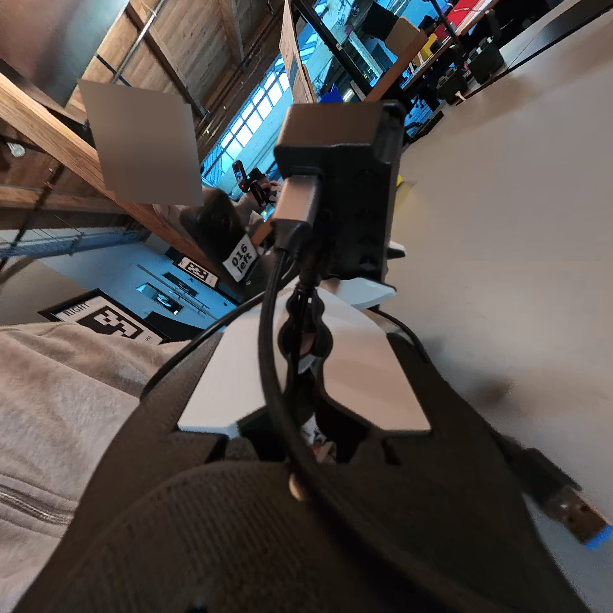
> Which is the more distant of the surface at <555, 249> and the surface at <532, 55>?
The surface at <532, 55>
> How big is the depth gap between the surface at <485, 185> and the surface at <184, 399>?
0.221 metres
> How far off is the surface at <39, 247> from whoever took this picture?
3.326 metres
